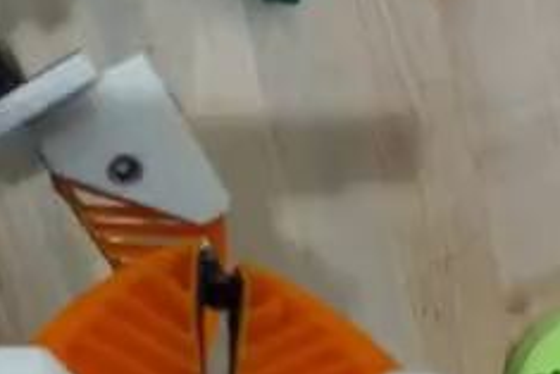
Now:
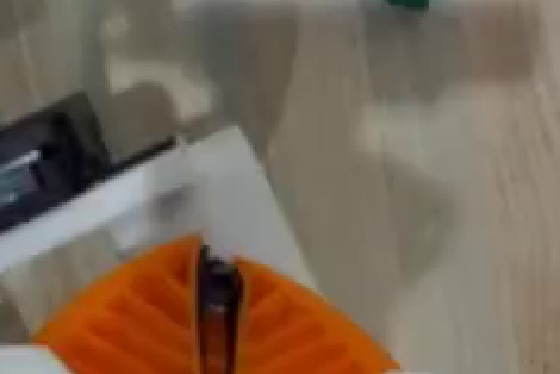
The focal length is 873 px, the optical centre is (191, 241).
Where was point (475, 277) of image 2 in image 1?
[364, 237]
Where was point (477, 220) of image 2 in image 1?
[360, 185]
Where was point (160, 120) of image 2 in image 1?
hidden
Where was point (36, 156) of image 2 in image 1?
out of view
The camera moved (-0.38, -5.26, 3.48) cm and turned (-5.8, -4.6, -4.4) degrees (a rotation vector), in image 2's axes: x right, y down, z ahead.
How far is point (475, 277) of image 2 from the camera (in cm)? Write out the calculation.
Same point in image 1: (364, 237)
Lens distortion: small
With the camera's turn undone = (364, 237) rotated by (5.8, 4.6, 4.4) degrees = (442, 164)
Disparity in y = 164 - 277 = -113 px
Pixels from centre = 164 - 241 = -77 px
Depth = (focal length * move down - pixels from centre * move ahead) / disparity = (873 * (-5.26) - (-77) * 3.48) / (-113) = (-4591.98 - (-267.96)) / (-113) = -4324.02 / (-113) = 38.3 cm
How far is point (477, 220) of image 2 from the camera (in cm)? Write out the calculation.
Same point in image 1: (360, 185)
Lens distortion: small
With the camera's turn undone = (360, 185) rotated by (5.8, 4.6, 4.4) degrees = (444, 110)
Disparity in y = 110 - 220 = -110 px
Pixels from centre = 110 - 241 = -131 px
Depth = (focal length * move down - pixels from centre * move ahead) / disparity = (873 * (-5.26) - (-131) * 3.48) / (-110) = (-4591.98 - (-455.88)) / (-110) = -4136.1 / (-110) = 37.6 cm
